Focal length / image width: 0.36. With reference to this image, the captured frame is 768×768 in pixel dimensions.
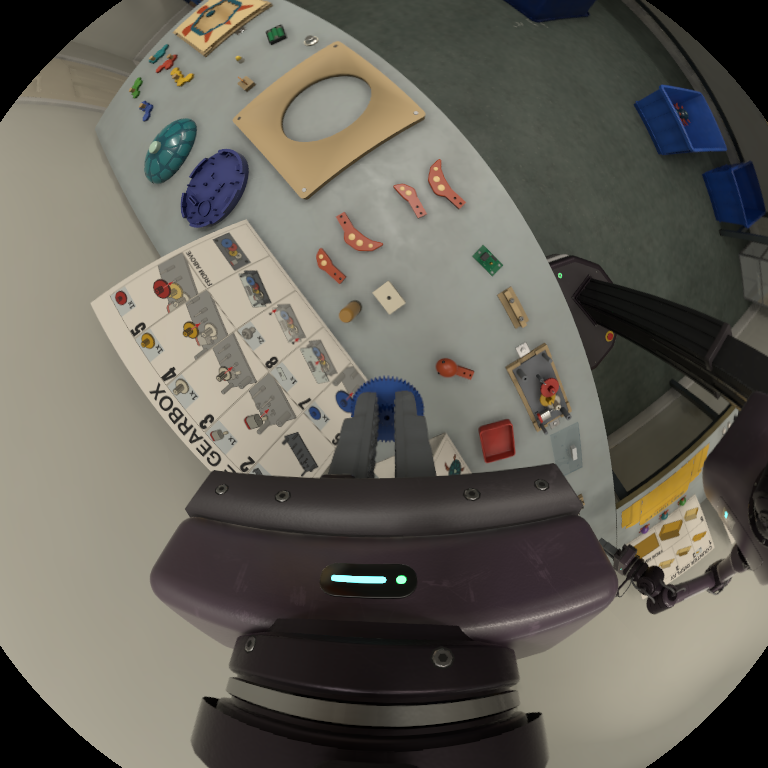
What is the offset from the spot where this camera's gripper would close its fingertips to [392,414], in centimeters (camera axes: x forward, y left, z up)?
(-0.3, -0.3, -0.4)

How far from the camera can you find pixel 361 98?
0.292 metres

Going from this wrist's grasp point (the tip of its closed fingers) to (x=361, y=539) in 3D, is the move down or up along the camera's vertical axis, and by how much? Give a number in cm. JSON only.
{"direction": "down", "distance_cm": 2.2}

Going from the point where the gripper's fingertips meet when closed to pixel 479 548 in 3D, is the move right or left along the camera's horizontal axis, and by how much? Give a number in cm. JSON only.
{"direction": "right", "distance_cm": 1.9}

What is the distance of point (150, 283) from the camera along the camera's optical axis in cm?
28.0

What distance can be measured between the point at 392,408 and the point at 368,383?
2.1 cm

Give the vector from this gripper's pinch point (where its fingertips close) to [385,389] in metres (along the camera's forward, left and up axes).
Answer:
(-0.002, 0.001, 0.010)

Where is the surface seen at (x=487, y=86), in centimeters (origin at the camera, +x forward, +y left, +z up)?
(69.4, -47.7, 137.1)

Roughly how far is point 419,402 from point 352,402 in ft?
0.130

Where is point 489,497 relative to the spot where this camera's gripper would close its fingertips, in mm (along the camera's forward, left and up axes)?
(-99, -26, -16)

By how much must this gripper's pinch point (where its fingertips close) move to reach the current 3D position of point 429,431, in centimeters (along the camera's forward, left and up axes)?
(39.5, -9.1, -8.3)

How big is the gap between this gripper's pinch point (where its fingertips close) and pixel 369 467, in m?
0.065

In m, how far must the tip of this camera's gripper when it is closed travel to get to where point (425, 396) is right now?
0.369

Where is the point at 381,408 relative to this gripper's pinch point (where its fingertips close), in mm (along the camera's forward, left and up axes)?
(1, 3, -1)

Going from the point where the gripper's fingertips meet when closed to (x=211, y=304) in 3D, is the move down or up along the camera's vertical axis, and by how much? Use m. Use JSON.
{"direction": "up", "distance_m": 0.129}

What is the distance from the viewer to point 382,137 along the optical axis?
0.318 metres

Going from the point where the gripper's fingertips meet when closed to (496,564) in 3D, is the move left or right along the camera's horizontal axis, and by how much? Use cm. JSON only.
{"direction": "right", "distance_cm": 2.1}

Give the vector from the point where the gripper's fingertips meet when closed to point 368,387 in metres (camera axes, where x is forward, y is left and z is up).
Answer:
(-0.002, 0.010, 0.011)

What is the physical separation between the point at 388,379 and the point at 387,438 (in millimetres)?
40

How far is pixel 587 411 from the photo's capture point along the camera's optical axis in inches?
19.77
